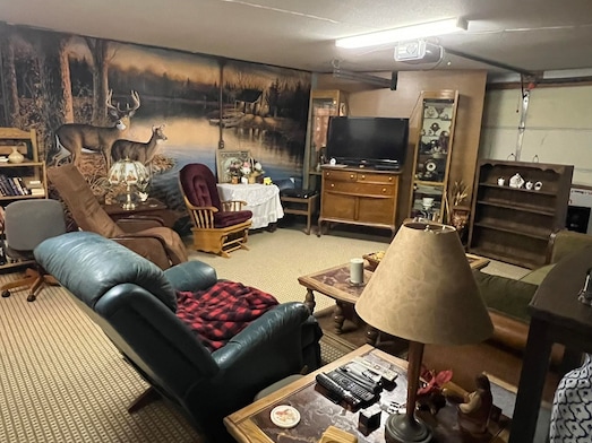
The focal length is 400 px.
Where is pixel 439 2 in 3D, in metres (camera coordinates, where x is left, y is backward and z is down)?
(-0.92, -2.54, -1.41)

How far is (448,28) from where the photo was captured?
2981 millimetres

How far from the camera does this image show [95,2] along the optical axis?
9.09 ft

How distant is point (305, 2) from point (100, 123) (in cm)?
281

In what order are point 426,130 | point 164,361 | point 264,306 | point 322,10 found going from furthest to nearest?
point 426,130 → point 322,10 → point 264,306 → point 164,361

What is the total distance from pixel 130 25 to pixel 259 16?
4.17 feet

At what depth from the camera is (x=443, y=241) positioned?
1059 mm

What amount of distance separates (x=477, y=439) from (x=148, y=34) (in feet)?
13.4

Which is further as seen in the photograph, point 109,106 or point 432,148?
point 432,148

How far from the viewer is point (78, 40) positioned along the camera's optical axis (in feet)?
12.9

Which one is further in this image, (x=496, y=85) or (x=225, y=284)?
(x=496, y=85)

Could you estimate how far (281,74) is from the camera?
5.74m

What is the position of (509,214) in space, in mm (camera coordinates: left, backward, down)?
(-2642, -5026, -97)

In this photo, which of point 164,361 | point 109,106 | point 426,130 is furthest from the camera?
point 426,130

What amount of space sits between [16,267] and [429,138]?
5066mm

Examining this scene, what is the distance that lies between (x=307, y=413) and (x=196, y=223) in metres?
3.43

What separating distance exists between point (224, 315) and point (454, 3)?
2401mm

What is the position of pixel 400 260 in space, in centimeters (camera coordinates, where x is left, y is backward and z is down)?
(-28, -109, 10)

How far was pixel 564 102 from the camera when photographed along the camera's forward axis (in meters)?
4.96

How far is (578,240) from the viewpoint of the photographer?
3.25 metres

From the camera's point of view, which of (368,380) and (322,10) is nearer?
(368,380)

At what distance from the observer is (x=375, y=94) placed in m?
5.82

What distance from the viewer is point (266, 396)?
154 cm
